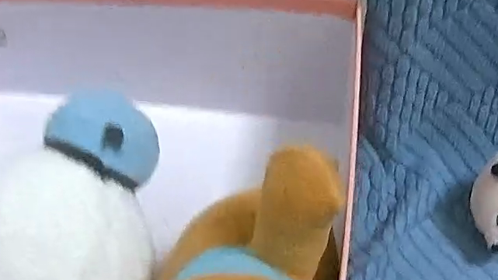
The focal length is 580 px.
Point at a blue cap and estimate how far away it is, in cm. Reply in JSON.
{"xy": [104, 131], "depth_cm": 31.1}
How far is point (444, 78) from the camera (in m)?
0.34
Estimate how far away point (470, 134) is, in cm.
35.9
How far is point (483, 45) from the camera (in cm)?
31.2
